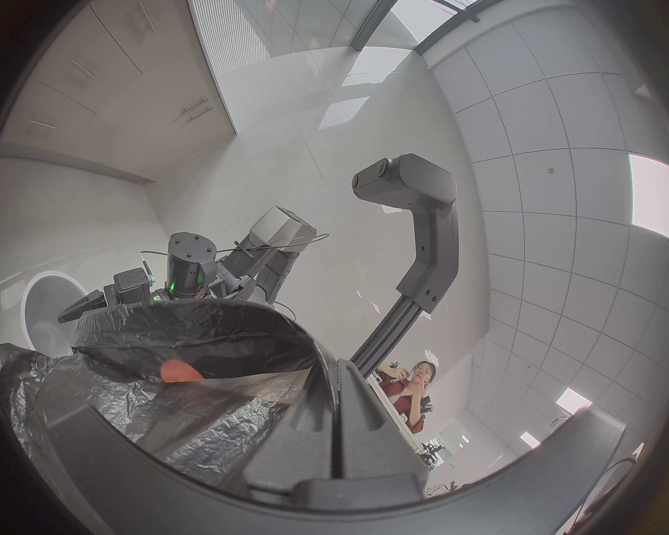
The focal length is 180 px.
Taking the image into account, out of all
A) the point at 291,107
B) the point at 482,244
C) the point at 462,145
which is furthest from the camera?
the point at 482,244

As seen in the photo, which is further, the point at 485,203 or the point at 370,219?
the point at 485,203

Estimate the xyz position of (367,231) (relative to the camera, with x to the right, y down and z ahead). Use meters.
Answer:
(0.257, -0.293, 1.394)

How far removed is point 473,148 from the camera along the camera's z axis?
1.409 meters

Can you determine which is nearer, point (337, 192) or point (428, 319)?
point (337, 192)

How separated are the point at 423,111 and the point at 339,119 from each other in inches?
36.23

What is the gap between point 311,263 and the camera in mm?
1329

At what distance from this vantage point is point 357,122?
1.165 meters

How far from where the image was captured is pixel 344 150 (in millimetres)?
1196

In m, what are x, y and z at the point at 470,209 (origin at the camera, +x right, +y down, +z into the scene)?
(1.499, -0.655, 1.654)

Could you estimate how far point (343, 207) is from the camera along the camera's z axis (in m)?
1.298

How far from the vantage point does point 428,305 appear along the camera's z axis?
22.9 cm

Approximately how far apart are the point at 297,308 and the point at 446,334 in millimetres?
1865

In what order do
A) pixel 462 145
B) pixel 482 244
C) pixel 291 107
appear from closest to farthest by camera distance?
pixel 291 107
pixel 462 145
pixel 482 244

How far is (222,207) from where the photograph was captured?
3.470ft

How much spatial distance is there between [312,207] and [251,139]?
2.146 ft

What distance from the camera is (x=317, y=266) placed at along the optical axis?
1.347 metres

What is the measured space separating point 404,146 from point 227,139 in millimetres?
1380

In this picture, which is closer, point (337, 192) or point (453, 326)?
point (337, 192)

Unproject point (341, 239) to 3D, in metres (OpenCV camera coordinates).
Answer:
(0.049, -0.220, 1.350)

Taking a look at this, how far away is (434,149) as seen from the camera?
1394mm

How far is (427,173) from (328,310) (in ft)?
4.527

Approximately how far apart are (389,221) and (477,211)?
4.107ft
